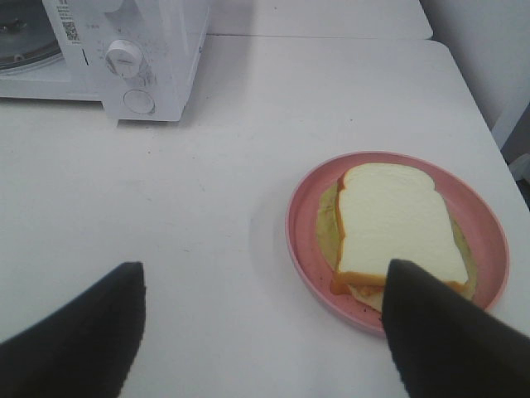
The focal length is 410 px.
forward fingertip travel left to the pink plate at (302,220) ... 28.2 cm.
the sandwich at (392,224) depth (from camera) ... 37.6 cm.
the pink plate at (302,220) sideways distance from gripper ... Right by 4.5 cm.
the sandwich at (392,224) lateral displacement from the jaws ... Right by 12.1 cm.
